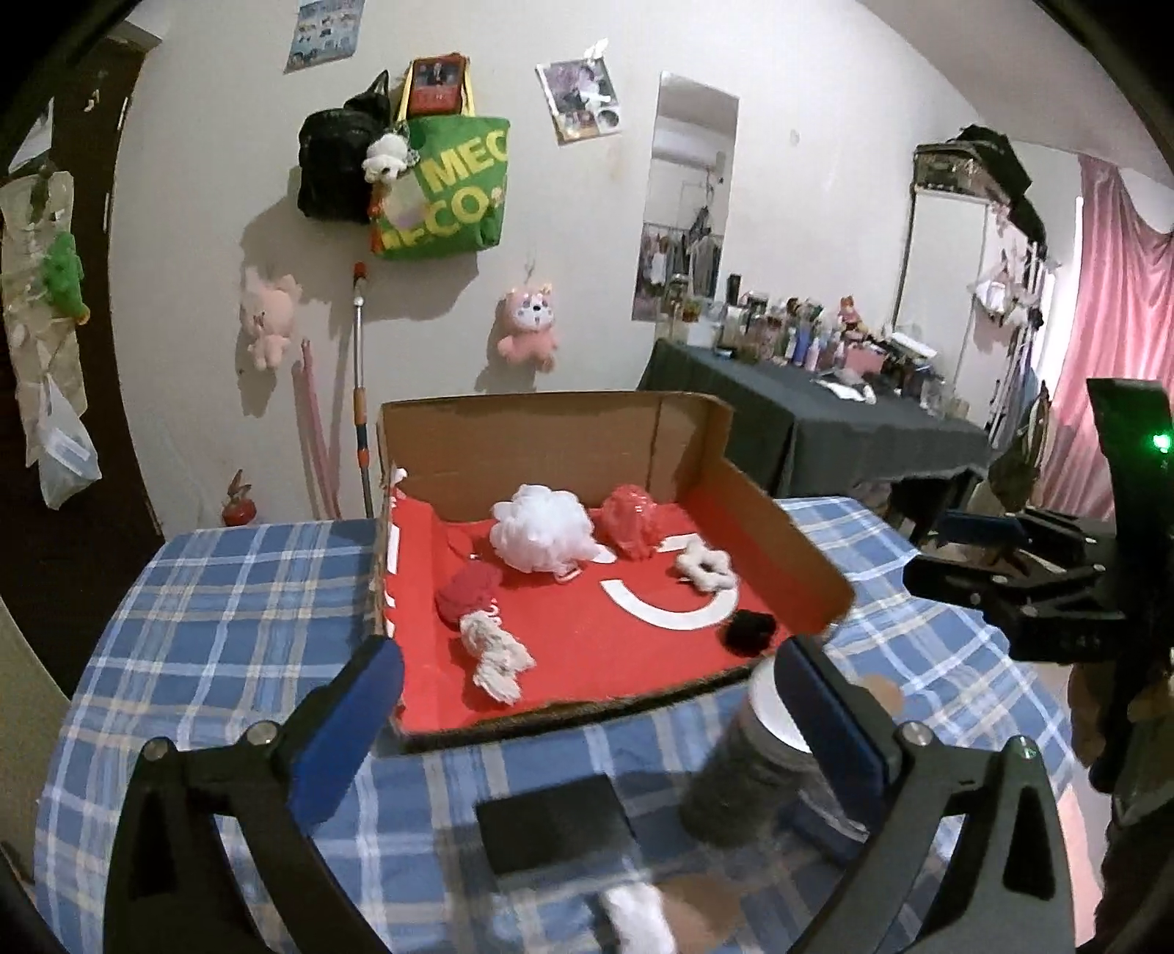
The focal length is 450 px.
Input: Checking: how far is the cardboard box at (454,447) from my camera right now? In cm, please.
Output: 41.8 cm
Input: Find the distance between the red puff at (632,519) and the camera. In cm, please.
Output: 43.3 cm
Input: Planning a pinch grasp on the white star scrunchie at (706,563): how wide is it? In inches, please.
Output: 2.4 in
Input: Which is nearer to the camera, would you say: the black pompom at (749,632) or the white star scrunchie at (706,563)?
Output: the black pompom
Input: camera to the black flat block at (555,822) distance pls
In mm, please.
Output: 168 mm
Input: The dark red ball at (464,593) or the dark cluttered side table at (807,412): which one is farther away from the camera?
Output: the dark cluttered side table
